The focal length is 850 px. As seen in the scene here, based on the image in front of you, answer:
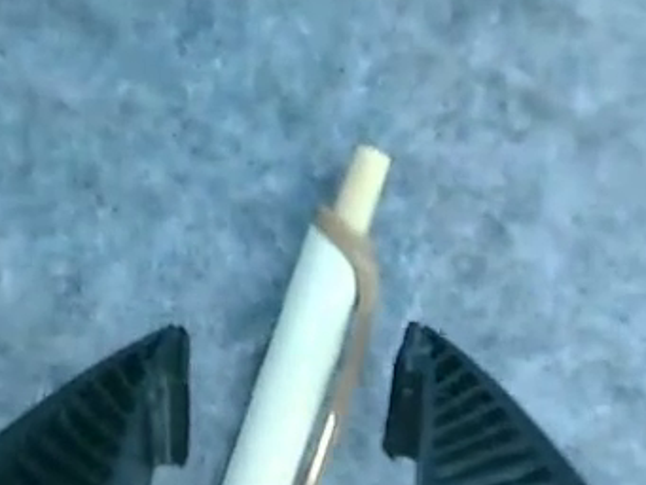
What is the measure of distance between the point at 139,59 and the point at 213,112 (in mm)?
14

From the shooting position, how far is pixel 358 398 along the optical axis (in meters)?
0.140

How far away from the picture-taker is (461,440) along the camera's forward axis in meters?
0.102

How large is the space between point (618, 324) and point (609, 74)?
3.9cm

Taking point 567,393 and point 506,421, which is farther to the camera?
point 567,393

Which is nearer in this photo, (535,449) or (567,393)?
(535,449)

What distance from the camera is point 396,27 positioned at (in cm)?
12.6

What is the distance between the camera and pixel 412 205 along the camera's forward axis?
5.24 inches

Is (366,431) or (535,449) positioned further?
(366,431)

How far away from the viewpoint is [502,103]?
0.130 meters

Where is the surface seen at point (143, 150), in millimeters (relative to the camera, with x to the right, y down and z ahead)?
(-28, -14, 129)

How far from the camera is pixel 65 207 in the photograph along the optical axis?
0.130 m

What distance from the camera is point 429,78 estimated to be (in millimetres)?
128

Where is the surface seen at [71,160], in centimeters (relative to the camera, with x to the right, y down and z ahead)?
(-3.9, -1.3, 12.9)

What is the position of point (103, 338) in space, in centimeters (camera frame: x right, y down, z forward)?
(-3.5, 1.5, 13.6)

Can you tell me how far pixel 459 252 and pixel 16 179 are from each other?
0.070 metres

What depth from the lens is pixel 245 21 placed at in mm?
125

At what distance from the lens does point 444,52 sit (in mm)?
128

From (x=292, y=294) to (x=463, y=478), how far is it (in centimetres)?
4.3

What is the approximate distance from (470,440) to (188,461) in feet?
0.188
